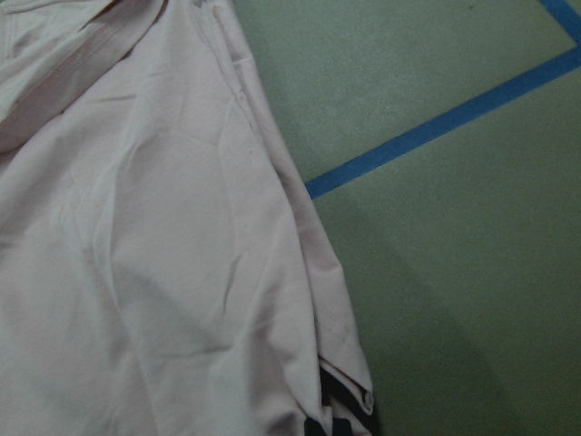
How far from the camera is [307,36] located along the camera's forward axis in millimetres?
240

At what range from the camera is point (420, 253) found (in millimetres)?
192

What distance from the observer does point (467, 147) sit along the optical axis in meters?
0.20

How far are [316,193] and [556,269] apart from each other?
111mm

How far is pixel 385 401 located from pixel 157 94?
20.5 cm

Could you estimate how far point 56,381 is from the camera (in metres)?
0.21

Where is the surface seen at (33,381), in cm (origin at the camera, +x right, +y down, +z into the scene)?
(-13.5, 8.6, 21.8)

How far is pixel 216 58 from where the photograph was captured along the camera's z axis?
9.73 inches

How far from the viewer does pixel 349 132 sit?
0.22m

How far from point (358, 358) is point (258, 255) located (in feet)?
0.21

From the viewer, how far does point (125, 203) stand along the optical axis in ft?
0.75

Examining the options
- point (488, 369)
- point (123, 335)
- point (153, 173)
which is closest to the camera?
point (488, 369)

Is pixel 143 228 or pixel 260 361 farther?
pixel 143 228

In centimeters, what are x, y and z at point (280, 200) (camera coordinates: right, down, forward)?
(-0.5, -0.8, 20.2)

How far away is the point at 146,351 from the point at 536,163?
0.20m

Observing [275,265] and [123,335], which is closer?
[275,265]

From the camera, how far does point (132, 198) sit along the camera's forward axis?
0.23 meters

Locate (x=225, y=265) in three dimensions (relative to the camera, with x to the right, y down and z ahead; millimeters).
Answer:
(-32, 24, 202)

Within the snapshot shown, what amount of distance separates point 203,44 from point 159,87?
0.04 metres

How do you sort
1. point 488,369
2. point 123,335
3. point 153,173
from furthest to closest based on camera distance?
point 153,173 → point 123,335 → point 488,369

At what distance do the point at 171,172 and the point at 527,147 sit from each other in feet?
0.59

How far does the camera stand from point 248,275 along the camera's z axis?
19.5 centimetres

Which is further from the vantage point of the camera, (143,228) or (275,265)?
(143,228)
